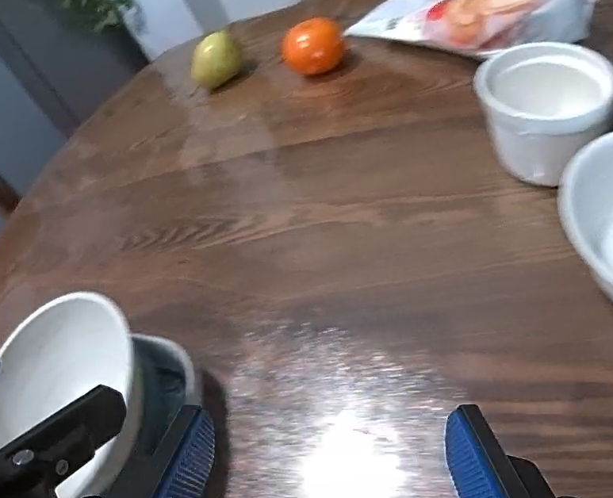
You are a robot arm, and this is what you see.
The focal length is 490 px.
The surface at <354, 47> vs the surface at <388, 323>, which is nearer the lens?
surface at <388, 323>
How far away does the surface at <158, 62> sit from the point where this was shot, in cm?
69.3
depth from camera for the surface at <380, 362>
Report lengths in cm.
25.1
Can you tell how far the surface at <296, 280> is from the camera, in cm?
30.9
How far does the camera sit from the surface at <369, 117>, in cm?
38.9
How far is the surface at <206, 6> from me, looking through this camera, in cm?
139.8
